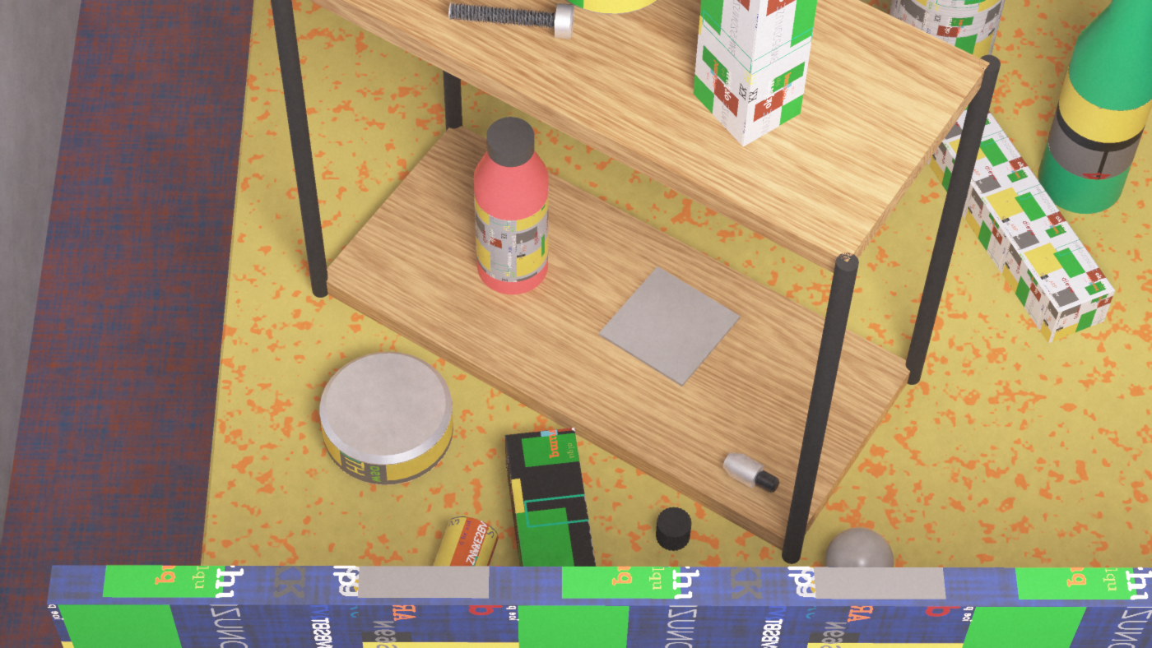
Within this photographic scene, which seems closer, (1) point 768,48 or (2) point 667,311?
(1) point 768,48

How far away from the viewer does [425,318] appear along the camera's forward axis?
1.57 metres

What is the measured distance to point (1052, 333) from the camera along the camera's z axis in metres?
1.57

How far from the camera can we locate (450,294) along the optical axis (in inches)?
62.07

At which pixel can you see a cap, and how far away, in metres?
(673, 529), 1.478 metres

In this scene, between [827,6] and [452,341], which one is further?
[452,341]

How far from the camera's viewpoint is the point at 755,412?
1.53m

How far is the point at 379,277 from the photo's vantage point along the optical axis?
5.196 ft

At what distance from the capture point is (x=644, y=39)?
1.30 meters

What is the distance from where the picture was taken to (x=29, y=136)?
240.1 centimetres

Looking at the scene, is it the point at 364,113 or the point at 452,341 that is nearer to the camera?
the point at 452,341

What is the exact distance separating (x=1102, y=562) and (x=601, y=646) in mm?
497

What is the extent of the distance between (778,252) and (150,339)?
0.99m

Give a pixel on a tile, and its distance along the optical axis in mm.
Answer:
(669, 326), 1562 mm

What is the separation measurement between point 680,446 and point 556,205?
0.680 feet

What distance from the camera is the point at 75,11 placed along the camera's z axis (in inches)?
103.71

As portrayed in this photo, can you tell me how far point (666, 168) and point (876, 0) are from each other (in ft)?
1.80

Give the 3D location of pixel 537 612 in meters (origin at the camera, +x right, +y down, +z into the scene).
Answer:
(-0.018, 0.132, 1.079)

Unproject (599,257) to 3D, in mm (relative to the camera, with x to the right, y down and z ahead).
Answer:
(16, -45, 1595)
